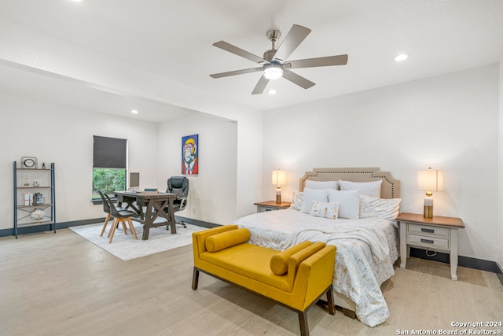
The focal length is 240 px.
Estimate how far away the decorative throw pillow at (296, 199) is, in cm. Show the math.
Edge pixels: (299, 191), (295, 210)
Real size ~ 32.7 cm
Apparent size = sqrt((299 - 295)**2 + (210 - 191)**2) = 19 px
Distance from the camera = focal length * real size / apparent size = 240 * 32.7 / 19 = 413.1 cm
